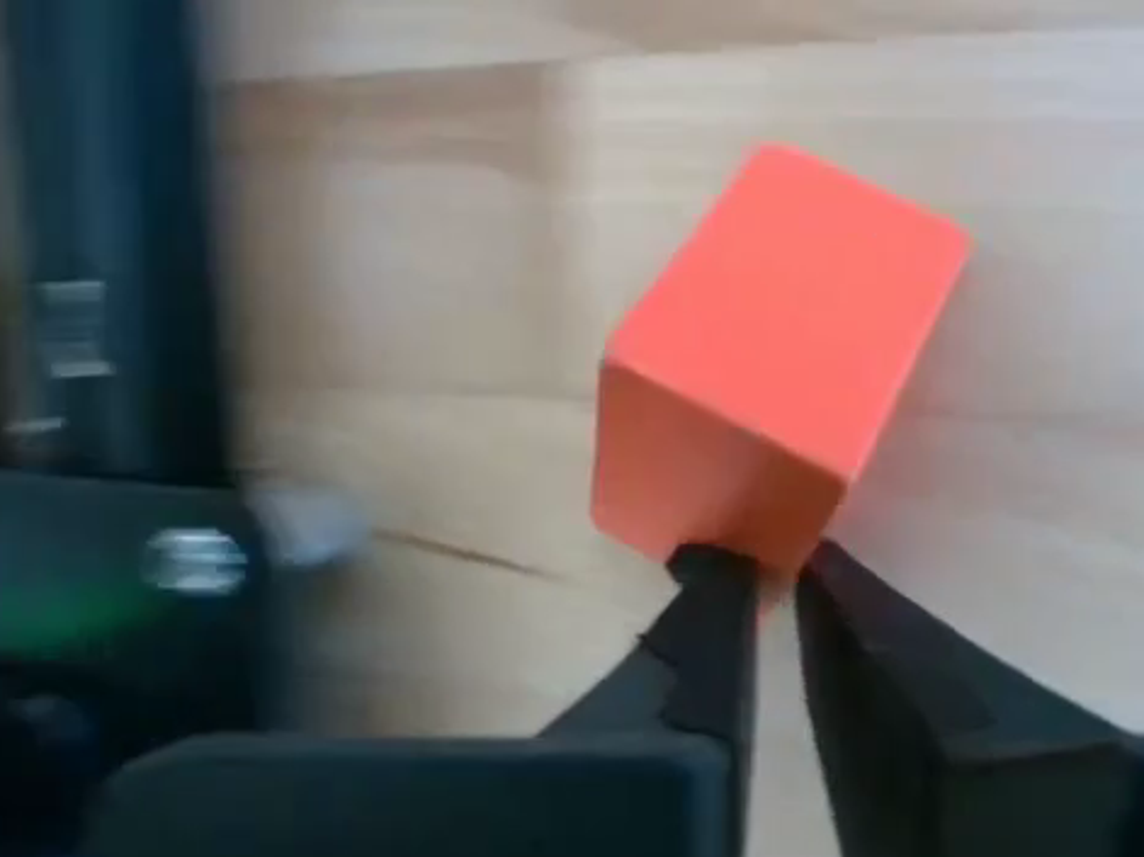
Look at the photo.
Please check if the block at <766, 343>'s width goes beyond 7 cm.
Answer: No
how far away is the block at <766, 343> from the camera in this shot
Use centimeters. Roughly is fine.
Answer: 8 cm
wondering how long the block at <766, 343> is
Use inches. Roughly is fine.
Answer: 2 in
